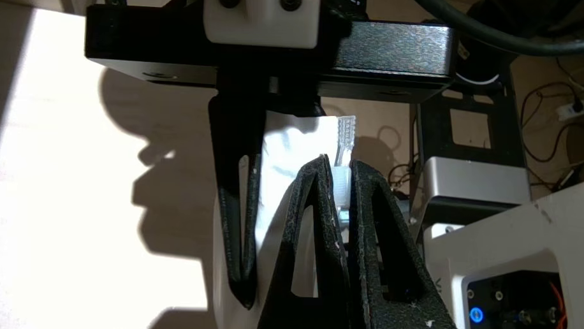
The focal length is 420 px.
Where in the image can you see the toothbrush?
(345, 143)

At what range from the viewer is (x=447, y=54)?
0.134 metres

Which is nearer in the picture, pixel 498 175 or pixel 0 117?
pixel 0 117

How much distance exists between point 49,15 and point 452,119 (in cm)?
45.6

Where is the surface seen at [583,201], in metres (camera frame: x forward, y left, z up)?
(0.272, -0.197, -0.025)

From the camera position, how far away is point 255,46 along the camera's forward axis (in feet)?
0.427

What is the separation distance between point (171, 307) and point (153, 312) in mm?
10

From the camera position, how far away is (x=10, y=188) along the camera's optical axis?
9.95 inches

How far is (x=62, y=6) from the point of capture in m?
0.305

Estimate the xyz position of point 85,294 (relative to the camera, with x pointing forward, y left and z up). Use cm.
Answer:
(24.0, 12.0, -7.5)

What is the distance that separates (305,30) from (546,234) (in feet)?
0.896

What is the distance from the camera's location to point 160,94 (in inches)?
11.84

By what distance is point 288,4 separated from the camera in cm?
12.3

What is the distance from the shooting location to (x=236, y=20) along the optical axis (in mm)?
125

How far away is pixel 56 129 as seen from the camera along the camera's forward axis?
0.273 metres

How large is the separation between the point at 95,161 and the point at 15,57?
9.1 centimetres

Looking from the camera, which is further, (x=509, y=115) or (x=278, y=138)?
(x=509, y=115)

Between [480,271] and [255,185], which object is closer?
[255,185]
